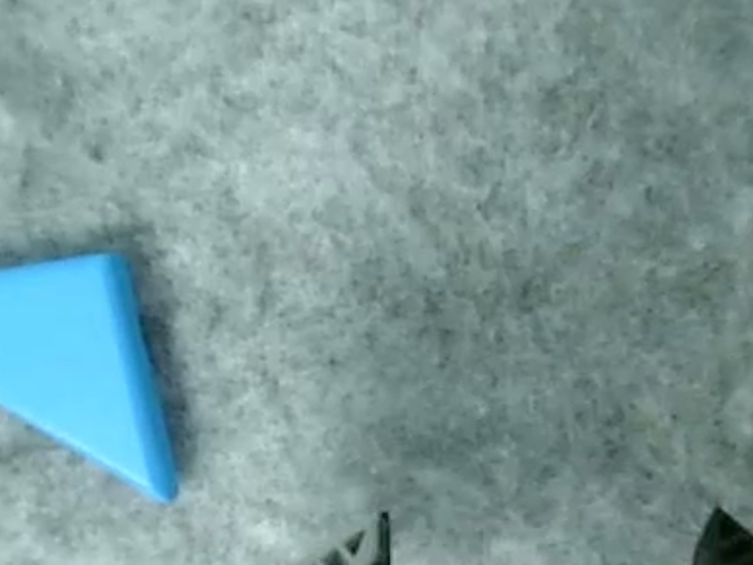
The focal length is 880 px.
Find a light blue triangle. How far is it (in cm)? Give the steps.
Location: (55, 356)
Endpoints: (14, 413), (108, 252)
Size in the image = sqrt((108 - 14)^2 + (413 - 252)^2) = 186 px
Real size ≈ 2.4 cm
Depth = focal length * real size / size in the image = 880 * 2.4 / 186 = 11.4 cm
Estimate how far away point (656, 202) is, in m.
0.115
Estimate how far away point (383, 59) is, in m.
0.110
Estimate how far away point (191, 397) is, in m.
0.119
